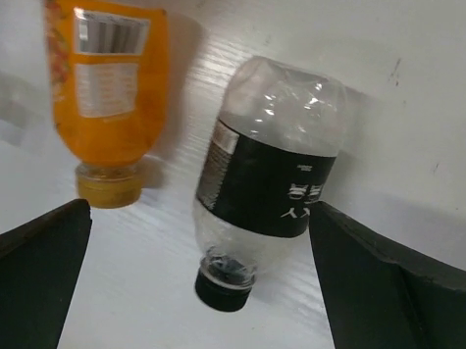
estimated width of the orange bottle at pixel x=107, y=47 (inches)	2.4
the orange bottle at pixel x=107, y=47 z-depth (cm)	18.5
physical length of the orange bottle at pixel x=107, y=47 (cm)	11.4
